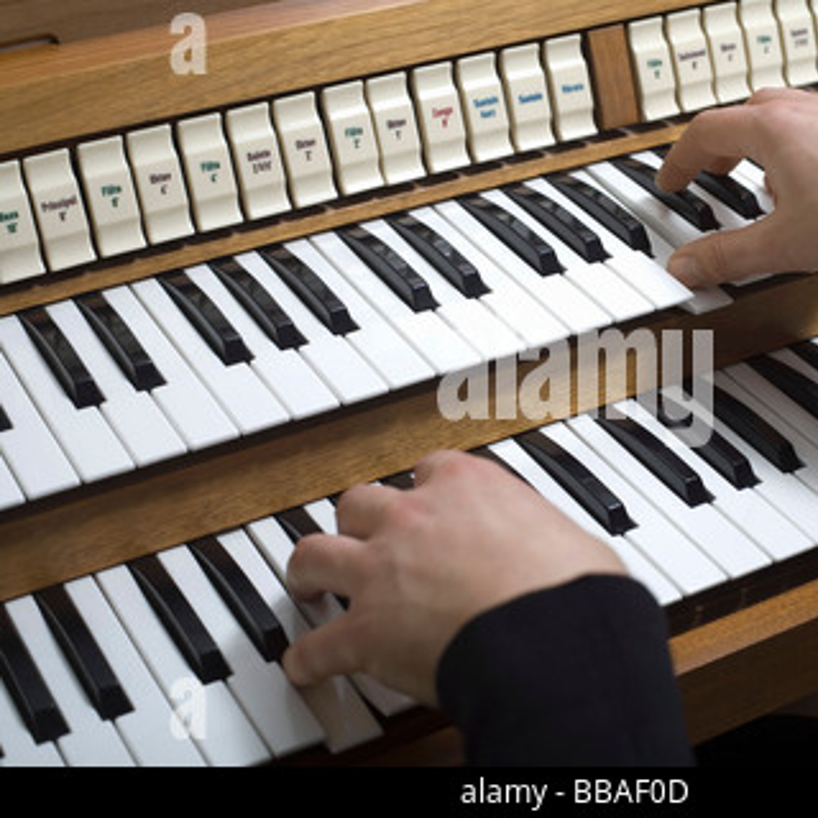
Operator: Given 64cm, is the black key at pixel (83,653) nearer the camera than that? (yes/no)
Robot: no
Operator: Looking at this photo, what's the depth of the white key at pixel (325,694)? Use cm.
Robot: 90.8cm
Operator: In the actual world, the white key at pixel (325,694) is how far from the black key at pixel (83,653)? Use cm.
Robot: 10.1cm
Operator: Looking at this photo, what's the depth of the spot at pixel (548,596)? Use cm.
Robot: 83.2cm
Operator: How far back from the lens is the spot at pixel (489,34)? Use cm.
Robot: 109.7cm
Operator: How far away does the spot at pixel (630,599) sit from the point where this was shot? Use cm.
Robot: 84.0cm
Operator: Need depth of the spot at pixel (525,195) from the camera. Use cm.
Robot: 111.6cm
